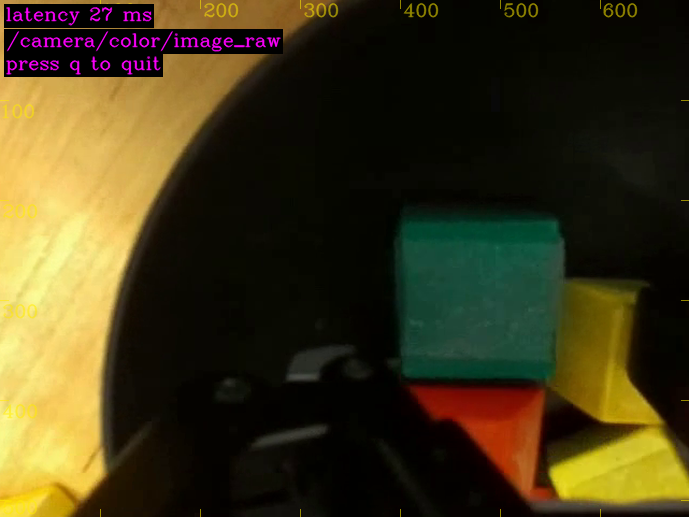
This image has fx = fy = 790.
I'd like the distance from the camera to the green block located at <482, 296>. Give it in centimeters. 16
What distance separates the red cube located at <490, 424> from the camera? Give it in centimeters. 16
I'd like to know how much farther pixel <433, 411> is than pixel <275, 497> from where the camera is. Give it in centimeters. 4
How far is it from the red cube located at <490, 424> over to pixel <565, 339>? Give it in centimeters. 3
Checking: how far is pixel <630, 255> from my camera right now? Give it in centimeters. 18
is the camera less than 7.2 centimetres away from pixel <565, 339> no
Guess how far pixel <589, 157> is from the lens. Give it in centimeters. 17
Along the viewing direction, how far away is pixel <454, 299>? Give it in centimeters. 16
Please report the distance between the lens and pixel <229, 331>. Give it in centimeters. 16
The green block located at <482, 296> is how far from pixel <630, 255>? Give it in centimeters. 4
